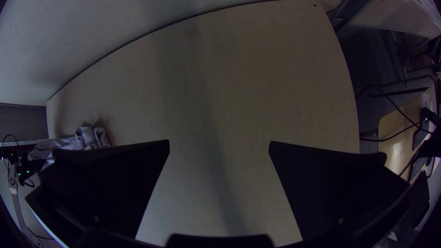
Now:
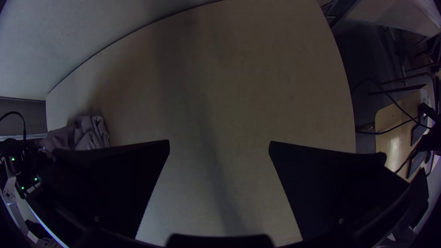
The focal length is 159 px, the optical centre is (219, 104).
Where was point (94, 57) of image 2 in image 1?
[94, 65]
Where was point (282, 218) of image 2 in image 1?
[287, 227]
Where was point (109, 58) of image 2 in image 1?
[109, 67]
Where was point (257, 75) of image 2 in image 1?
[264, 87]
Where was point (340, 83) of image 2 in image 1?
[346, 93]
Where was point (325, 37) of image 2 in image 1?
[333, 46]
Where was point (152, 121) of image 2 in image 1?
[156, 134]
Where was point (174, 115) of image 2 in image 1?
[179, 128]
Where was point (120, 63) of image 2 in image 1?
[121, 72]
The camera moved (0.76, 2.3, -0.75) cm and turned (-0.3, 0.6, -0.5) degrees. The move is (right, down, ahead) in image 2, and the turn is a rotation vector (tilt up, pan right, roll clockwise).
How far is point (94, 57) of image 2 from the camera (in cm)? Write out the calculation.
In image 1: (94, 65)
Lens distortion: too large to triangulate
Depth by eye ≈ 35.8 cm
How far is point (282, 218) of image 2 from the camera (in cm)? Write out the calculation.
In image 1: (287, 227)
Lens distortion: too large to triangulate
Depth by eye ≈ 26.2 cm
